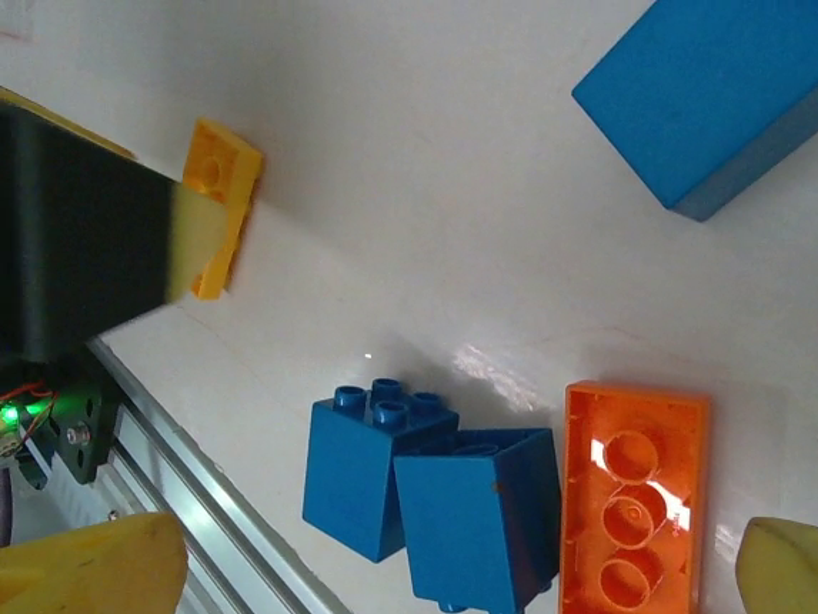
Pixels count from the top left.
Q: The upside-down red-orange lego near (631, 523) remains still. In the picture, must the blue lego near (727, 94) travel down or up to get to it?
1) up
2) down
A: 2
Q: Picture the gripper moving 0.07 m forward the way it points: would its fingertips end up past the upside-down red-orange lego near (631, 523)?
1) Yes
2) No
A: 1
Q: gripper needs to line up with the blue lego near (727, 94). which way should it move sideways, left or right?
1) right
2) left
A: 1
